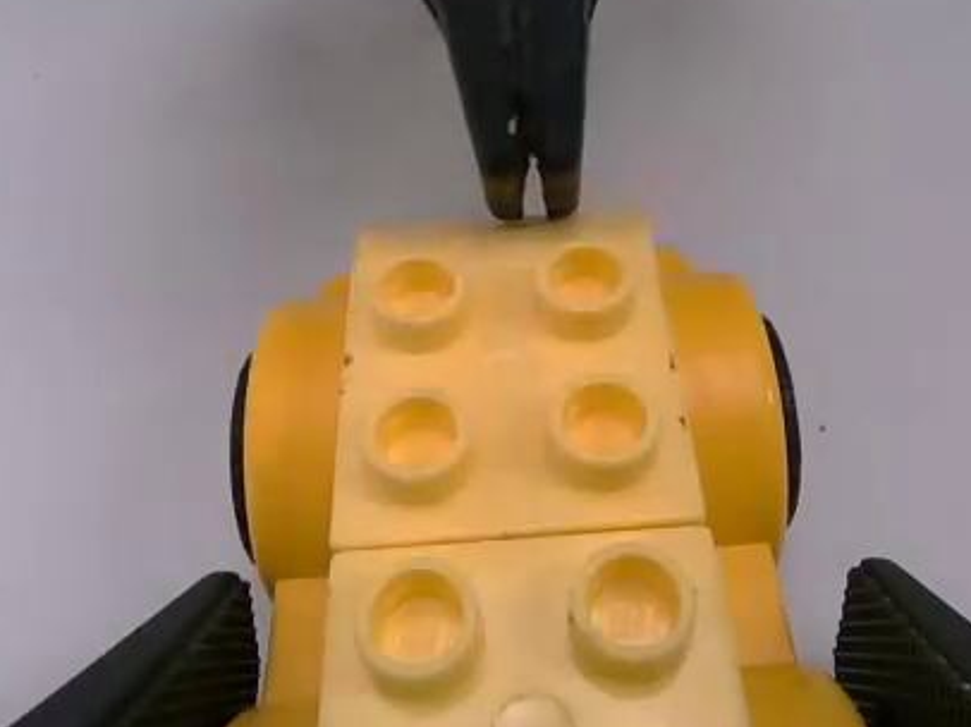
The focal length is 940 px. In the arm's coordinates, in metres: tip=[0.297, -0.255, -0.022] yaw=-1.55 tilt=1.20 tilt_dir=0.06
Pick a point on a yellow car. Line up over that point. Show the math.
Yellow car: pixel (520, 489)
Going straight down, the gripper lands at: (551, 620)
Gap right in the picture ≈ -0.001 m
Gap up in the picture ≈ 0.003 m
Picture right, in the arm's axes = (cos(yaw), sin(yaw)) = (cos(-1.55), sin(-1.55)) = (0.021, -1.000)
Picture up, in the arm's axes = (-sin(yaw), cos(yaw)) = (1.000, 0.021)
Move = gap right × picture right + gap up × picture up = -0.001 × (0.021, -1.000) + 0.003 × (1.000, 0.021) = (0.003, 0.001) m
New position = tip + move = (0.297, -0.255) + (0.003, 0.001) = (0.300, -0.254) m
Length of the move = √(0.003² + 0.001²) = 0.003 m
Lined up before moving (within 0.02 m)? 0.003 < 0.02, so yes
